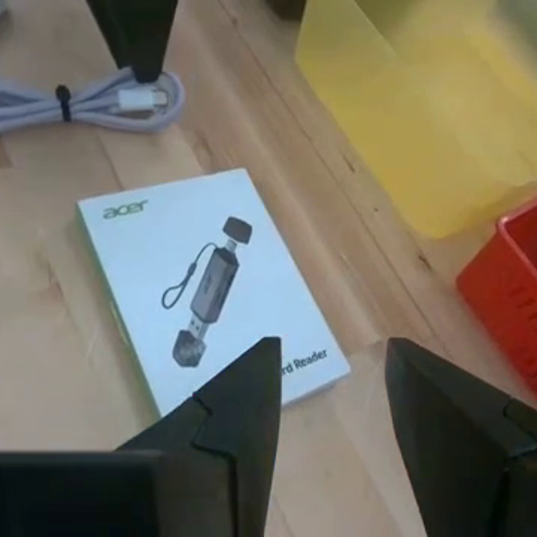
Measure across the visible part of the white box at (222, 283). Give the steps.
Physical size ~ 8.4 cm
Opposite edges: (123, 334), (288, 251)
Size in the image = sqrt((288 - 123)**2 + (334 - 251)**2) = 185 px
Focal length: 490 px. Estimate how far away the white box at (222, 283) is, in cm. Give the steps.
Distance from the camera = focal length * physical size / size in the image = 490 * 8.4 / 185 = 22.2 cm
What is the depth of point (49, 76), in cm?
25.5
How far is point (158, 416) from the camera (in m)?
0.183
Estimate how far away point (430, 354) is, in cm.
9.5
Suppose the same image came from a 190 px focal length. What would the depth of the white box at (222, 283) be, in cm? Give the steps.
Distance from the camera = focal length * physical size / size in the image = 190 * 8.4 / 185 = 8.6 cm
